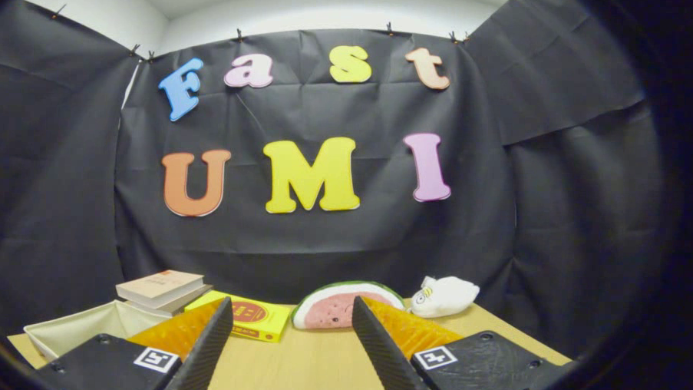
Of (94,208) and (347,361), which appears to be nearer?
(347,361)

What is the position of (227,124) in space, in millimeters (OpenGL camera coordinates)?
(-483, 338, -902)

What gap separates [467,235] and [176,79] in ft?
5.22

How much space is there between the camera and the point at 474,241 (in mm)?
920

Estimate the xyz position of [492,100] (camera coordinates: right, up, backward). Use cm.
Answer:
(70.8, 47.8, -91.6)

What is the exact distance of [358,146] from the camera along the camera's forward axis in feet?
3.06

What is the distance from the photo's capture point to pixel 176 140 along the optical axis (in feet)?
2.87

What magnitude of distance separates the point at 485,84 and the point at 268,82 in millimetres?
1016

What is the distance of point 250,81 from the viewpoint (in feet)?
3.01

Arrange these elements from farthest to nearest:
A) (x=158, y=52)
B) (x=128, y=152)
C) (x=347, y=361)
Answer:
(x=158, y=52)
(x=128, y=152)
(x=347, y=361)

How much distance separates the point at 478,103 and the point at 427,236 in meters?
0.71

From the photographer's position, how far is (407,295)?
0.90m

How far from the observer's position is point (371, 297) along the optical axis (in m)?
0.60

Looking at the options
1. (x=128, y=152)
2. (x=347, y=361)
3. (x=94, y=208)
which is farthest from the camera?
(x=128, y=152)

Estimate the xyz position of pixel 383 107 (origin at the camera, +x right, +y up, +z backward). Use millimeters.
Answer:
(164, 406, -949)

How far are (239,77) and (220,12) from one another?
2.686 ft

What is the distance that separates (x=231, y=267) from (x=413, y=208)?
74.4 cm

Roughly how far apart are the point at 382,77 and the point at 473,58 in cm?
54.4

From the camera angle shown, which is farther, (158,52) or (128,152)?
(158,52)

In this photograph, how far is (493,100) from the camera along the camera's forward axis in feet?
2.99

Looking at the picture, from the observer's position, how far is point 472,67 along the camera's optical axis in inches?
37.15

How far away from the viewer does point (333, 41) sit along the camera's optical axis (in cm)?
95.8
